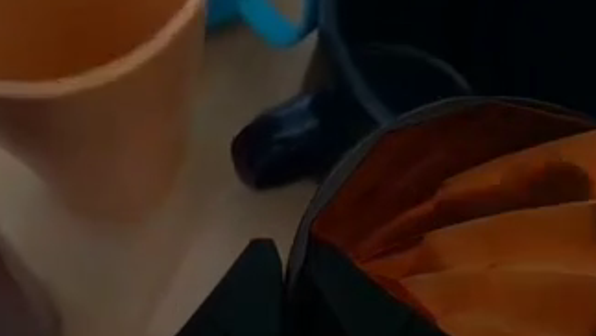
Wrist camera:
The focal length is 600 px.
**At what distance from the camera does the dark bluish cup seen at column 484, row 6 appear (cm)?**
23.7 cm

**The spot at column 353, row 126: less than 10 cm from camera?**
No

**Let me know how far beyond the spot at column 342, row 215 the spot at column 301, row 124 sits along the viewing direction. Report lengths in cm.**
6.7 cm

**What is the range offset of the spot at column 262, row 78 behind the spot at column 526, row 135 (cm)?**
14.8 cm

